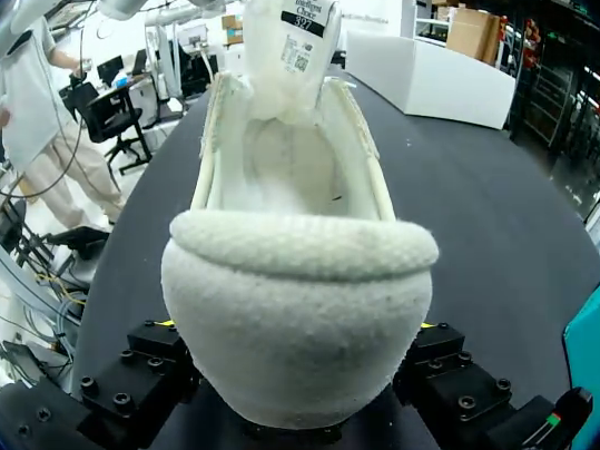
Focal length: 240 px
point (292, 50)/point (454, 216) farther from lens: point (454, 216)
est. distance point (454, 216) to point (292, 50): 8 in
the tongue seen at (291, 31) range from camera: 4 in
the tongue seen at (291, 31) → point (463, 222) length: 8 in
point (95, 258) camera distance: 26 in
